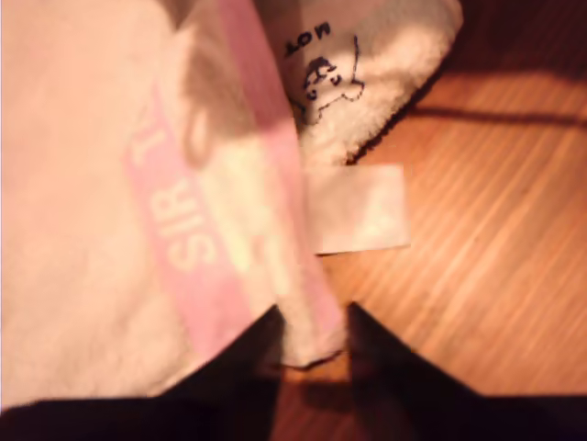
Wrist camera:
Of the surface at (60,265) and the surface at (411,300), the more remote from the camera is the surface at (60,265).
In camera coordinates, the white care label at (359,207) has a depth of 142mm.
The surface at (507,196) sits 134mm from the camera.
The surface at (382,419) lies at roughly 92mm from the camera.
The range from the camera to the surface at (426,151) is 143mm.
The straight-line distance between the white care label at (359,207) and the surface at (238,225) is 43mm.
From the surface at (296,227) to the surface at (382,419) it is 67mm.
